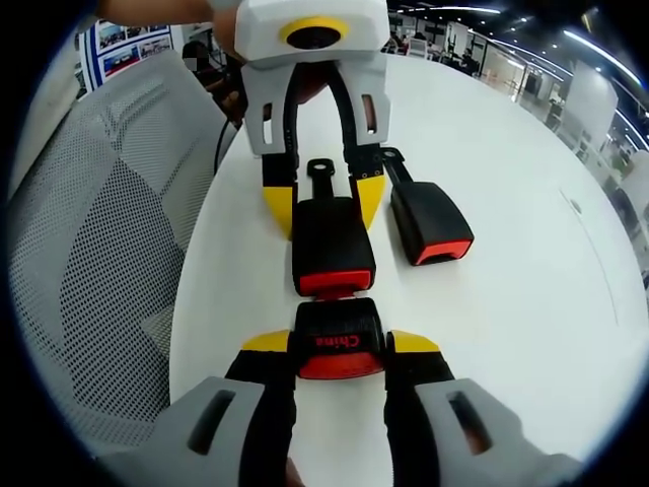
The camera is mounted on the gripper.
| lens-to-point at x=193, y=98 distance (m) | 0.213 |
| dist the point at x=443, y=245 to the point at x=289, y=228 (m) | 0.111 |
| measured depth of the point at x=177, y=294 (m) | 0.144 |
| the point at x=367, y=114 depth (from camera) (m) | 0.120 |
| camera depth of the point at x=470, y=240 (m) | 0.136 |
